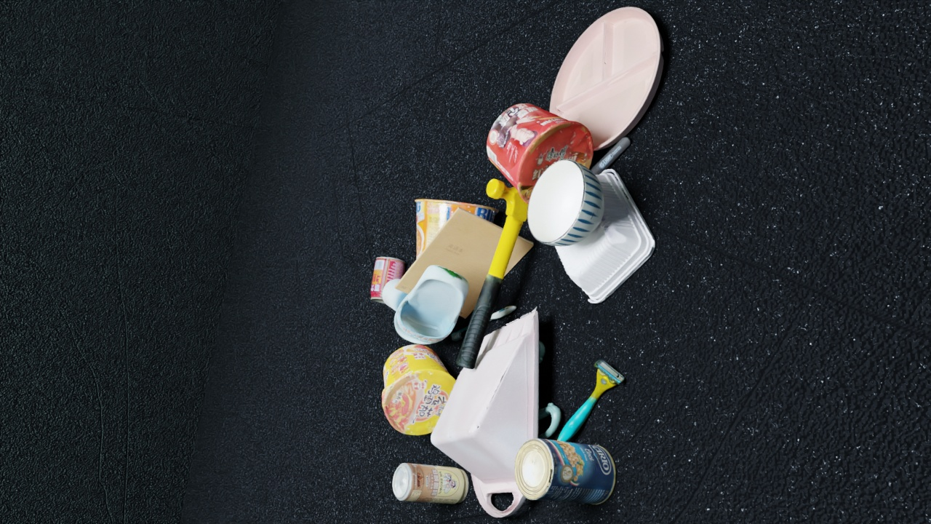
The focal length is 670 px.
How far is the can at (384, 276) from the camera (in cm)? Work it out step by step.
Opposite edges: (382, 256), (382, 302)
Real size ≈ 10.0 cm
Size in the image = 302 − 256 = 46 px
Distance from the camera = focal length × real size ÷ size in the image = 670 × 10.0 ÷ 46 = 145.7 cm
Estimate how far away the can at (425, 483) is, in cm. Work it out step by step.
Opposite edges: (391, 480), (468, 487)
Real size ≈ 12.6 cm
Size in the image = √((468 − 391)² + (487 − 480)²) = 77 px
Distance from the camera = focal length × real size ÷ size in the image = 670 × 12.6 ÷ 77 = 109.6 cm
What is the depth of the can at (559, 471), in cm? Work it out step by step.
Opposite edges: (514, 467), (615, 474)
Real size ≈ 12.9 cm
Size in the image = √((615 − 514)² + (474 − 467)²) = 101 px
Distance from the camera = focal length × real size ÷ size in the image = 670 × 12.9 ÷ 101 = 85.6 cm
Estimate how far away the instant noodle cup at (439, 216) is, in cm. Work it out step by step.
Opposite edges: (415, 212), (497, 212)
Real size ≈ 14.8 cm
Size in the image = 497 − 415 = 82 px
Distance from the camera = focal length × real size ÷ size in the image = 670 × 14.8 ÷ 82 = 120.9 cm
